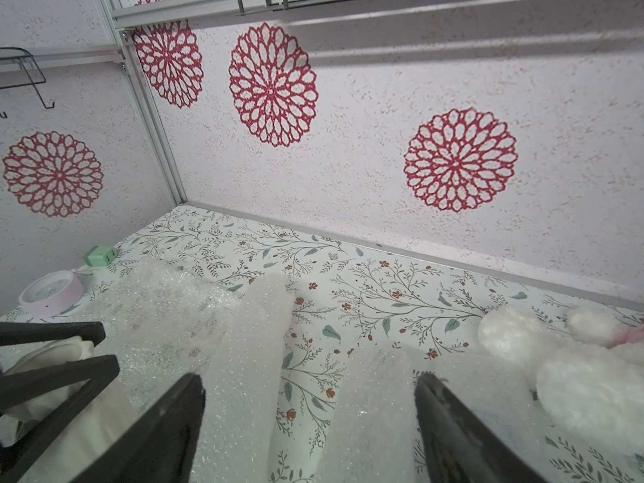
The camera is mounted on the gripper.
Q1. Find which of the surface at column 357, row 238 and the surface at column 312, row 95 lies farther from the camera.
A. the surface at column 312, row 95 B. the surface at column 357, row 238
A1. B.

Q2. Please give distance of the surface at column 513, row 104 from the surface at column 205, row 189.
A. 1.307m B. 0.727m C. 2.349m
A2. B.

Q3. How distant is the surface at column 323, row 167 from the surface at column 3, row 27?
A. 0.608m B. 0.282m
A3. A.

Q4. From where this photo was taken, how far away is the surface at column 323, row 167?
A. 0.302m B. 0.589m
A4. B.

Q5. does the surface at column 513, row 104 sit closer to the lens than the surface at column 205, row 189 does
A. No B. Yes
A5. B.

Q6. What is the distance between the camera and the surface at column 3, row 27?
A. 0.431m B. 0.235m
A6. A.

